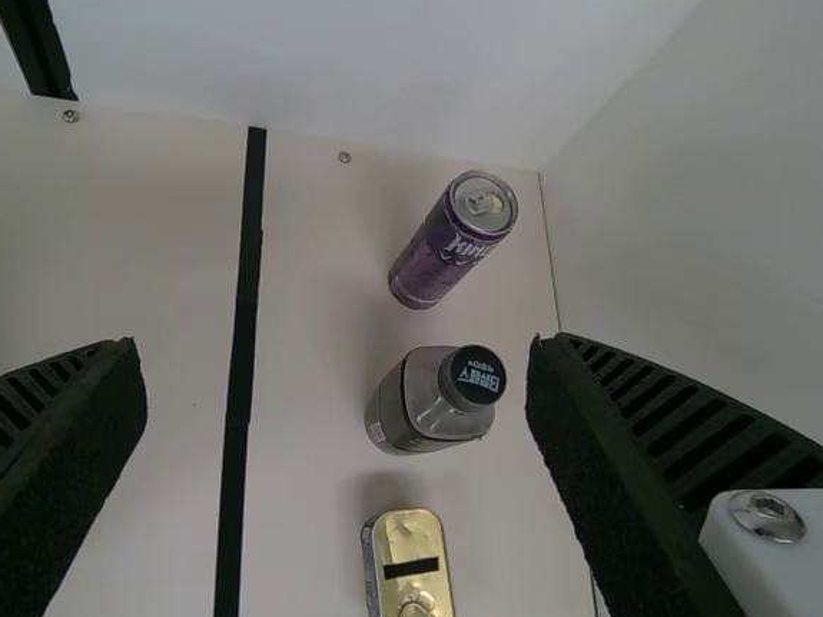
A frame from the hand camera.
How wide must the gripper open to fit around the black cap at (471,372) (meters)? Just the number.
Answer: 0.042
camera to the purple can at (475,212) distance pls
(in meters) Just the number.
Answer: 0.406
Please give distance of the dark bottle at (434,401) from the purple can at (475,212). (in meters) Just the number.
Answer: 0.142
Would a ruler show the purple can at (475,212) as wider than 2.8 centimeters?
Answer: yes
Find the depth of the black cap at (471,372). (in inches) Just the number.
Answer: 13.6
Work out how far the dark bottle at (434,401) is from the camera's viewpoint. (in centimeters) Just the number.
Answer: 36.0
